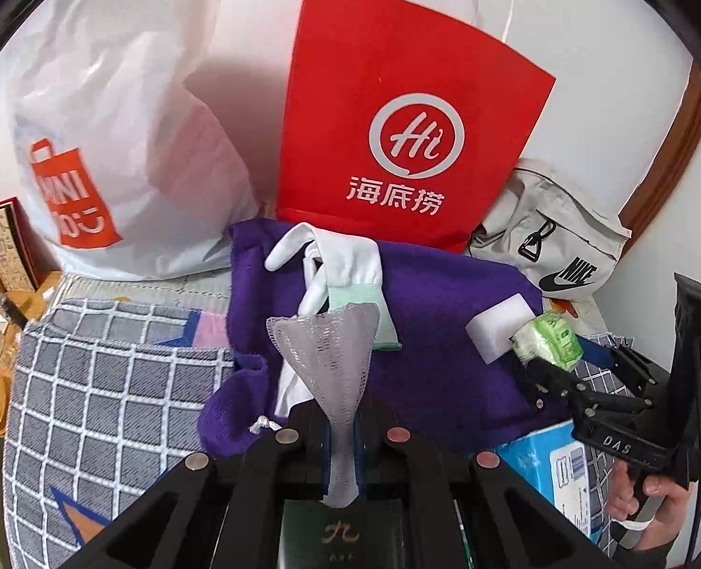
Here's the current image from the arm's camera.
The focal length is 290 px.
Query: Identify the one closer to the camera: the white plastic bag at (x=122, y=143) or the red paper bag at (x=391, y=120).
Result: The white plastic bag is closer to the camera.
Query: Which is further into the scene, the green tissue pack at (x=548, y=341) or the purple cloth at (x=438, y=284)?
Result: Probably the purple cloth.
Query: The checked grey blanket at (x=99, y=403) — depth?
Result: Roughly 16.0 centimeters.
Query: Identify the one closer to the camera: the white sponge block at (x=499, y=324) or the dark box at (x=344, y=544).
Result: The dark box is in front.
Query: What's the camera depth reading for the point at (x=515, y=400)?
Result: 25.7 centimeters.
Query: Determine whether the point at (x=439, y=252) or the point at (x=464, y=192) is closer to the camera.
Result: Looks like the point at (x=464, y=192).
